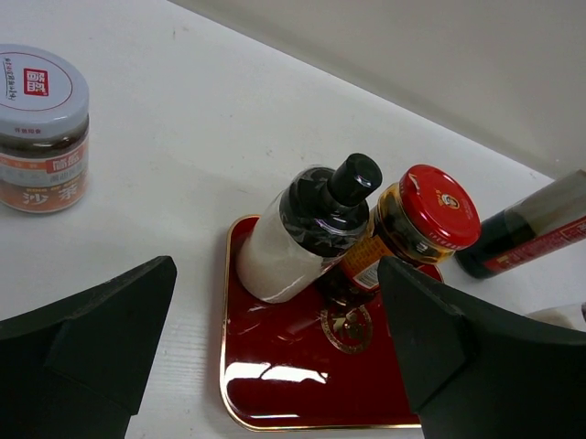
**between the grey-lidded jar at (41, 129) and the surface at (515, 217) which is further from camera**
The surface at (515, 217).

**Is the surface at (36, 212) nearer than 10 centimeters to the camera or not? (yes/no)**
No.

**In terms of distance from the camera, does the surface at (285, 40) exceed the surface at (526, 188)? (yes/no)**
No.

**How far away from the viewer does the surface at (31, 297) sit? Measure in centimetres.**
~23 centimeters.

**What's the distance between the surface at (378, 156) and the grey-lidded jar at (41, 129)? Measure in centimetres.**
~39 centimeters.

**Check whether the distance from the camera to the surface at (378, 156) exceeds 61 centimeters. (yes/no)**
No.

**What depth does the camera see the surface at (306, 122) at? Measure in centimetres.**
~45 centimeters.

